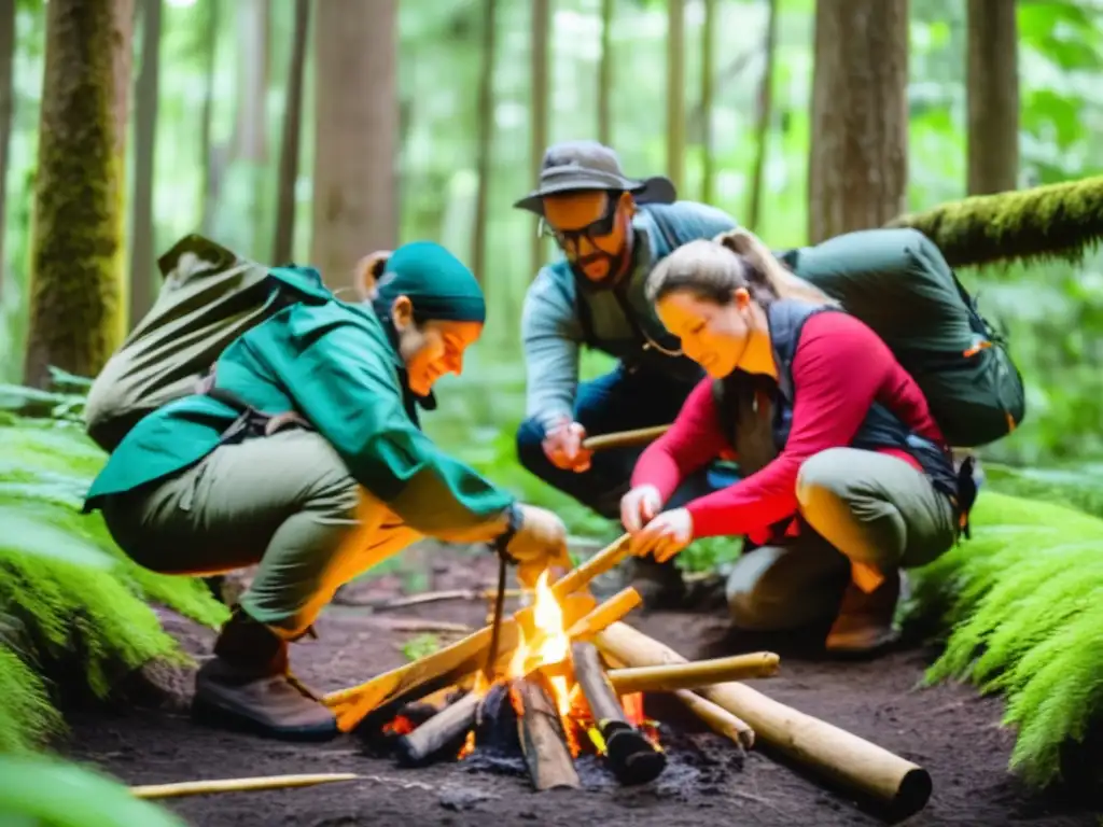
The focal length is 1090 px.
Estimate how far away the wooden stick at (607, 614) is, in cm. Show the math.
Edge pixels: (569, 637), (639, 593)
Real span ≈ 25.3 cm
Apparent span = √((639 − 569)² + (637 − 593)²) = 83 px
Distance from the camera = focal length × real span ÷ apparent span = 1090 × 25.3 ÷ 83 = 332.3 cm
